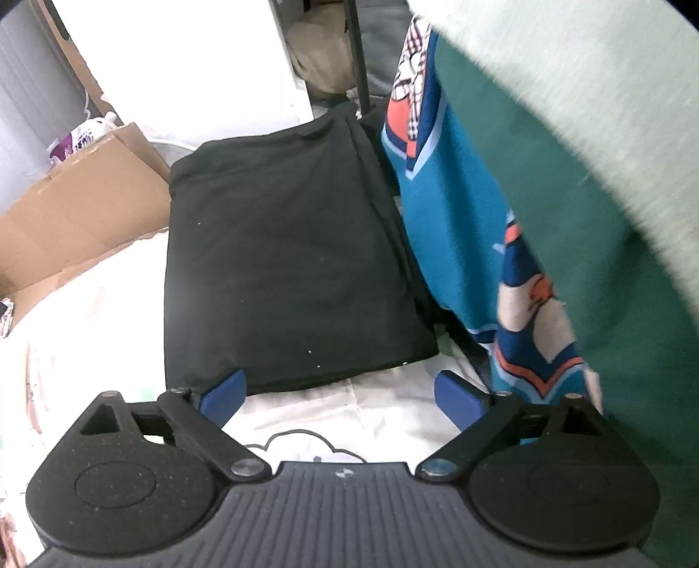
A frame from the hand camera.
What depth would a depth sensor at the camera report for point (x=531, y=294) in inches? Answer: approximately 5.6 in
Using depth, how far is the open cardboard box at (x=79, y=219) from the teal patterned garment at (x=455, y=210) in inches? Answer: approximately 23.2 in
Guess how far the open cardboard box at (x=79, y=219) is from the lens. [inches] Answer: approximately 16.3 in
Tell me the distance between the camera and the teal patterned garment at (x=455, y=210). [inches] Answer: approximately 7.4 in
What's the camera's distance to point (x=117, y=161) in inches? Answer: approximately 13.1 in
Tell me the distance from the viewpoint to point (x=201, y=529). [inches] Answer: approximately 1.5 in
